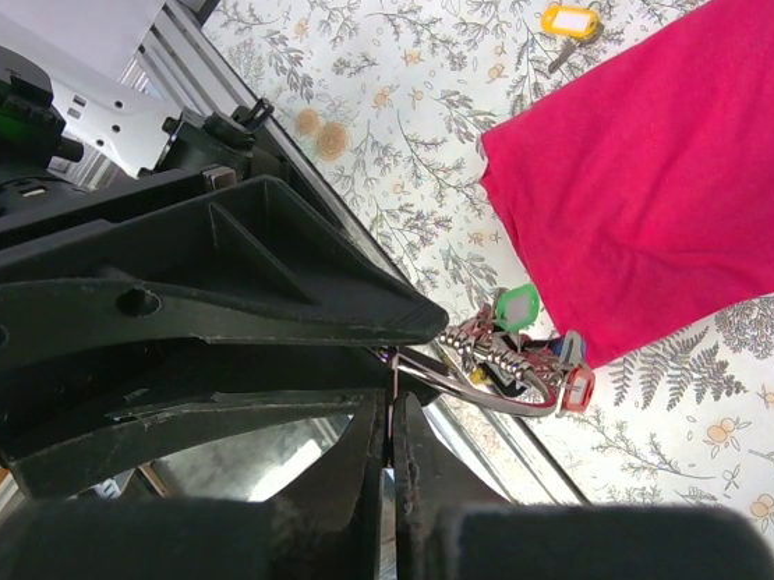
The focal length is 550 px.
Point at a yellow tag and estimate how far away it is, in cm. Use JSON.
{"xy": [561, 20], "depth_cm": 45.2}
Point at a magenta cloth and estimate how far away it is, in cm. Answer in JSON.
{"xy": [663, 191], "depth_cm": 40.1}
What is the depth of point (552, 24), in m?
0.456
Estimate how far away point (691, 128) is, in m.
0.395
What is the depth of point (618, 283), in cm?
41.1
